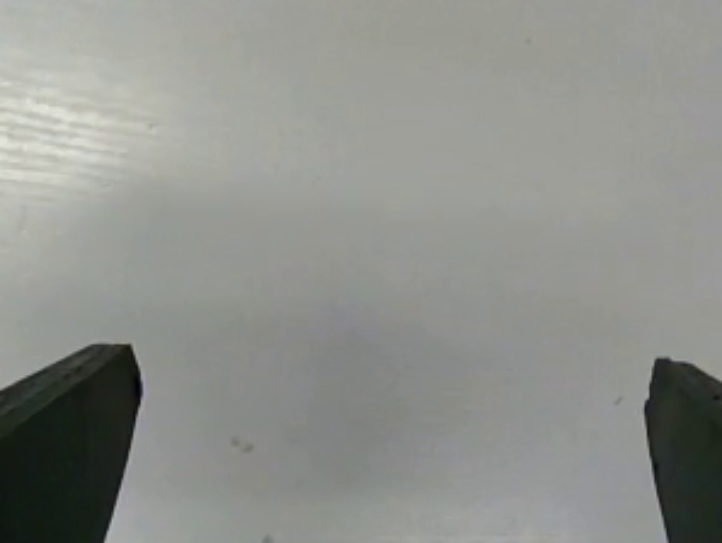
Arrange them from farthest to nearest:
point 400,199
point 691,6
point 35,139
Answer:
1. point 691,6
2. point 400,199
3. point 35,139

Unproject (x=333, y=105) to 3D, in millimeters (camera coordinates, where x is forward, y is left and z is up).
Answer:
(370, 10, 64)

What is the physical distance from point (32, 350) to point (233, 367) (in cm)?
7.2

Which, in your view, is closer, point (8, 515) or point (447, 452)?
point (8, 515)

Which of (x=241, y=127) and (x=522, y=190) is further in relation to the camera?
(x=522, y=190)

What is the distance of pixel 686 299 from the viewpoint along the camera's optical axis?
0.418 meters

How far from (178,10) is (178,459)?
0.167 meters

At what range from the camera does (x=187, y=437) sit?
367 mm

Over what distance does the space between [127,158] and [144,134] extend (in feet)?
0.035

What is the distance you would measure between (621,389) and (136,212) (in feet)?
0.715

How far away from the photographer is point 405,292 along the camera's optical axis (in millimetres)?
384

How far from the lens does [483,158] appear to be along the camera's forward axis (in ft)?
1.272

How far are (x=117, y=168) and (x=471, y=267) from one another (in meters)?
0.143

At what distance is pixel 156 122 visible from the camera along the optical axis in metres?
0.354

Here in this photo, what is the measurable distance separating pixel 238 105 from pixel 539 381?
0.554 feet

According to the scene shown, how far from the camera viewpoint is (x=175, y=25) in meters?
0.353

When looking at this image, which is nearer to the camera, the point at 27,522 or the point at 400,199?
the point at 27,522

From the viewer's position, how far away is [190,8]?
1.161ft

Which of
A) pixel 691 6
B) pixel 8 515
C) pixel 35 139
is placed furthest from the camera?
pixel 691 6

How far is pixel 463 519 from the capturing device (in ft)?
1.312

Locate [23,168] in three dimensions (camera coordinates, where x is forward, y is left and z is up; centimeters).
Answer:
(34.5, 11.9, 3.6)

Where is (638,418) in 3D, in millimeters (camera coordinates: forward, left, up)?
(417, -124, -65)

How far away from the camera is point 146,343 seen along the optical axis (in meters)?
0.360
